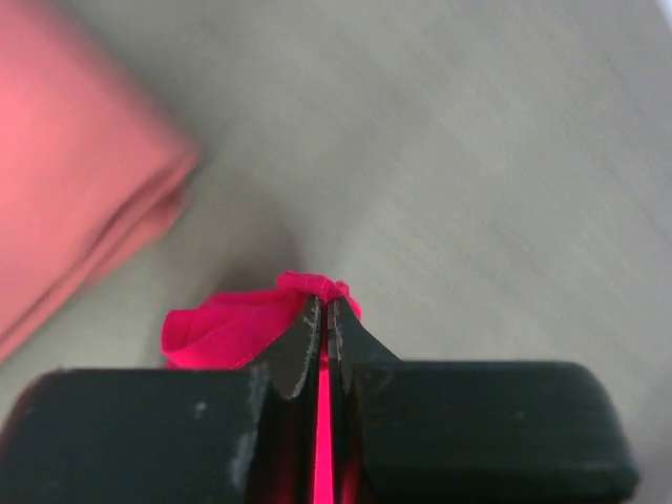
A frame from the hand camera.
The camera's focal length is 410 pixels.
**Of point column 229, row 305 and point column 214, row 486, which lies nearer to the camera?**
point column 214, row 486

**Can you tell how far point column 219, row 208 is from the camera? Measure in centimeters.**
18.3

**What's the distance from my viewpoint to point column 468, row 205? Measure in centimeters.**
22.8

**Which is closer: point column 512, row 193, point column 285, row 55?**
point column 285, row 55

